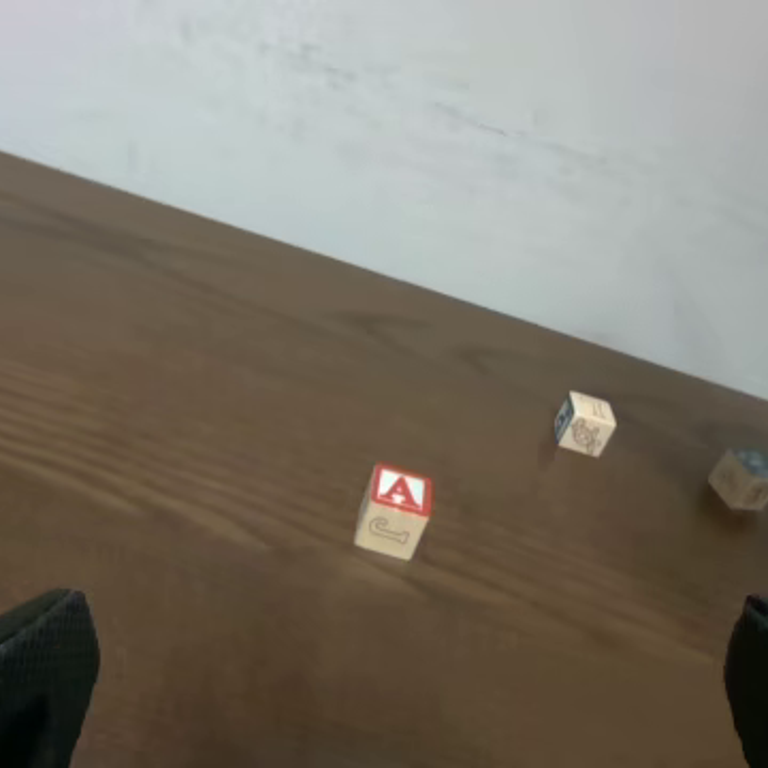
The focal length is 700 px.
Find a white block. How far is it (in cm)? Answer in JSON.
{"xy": [745, 478], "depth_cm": 46.5}
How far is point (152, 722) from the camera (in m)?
0.240
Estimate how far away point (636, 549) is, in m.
0.403
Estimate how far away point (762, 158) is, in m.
0.580
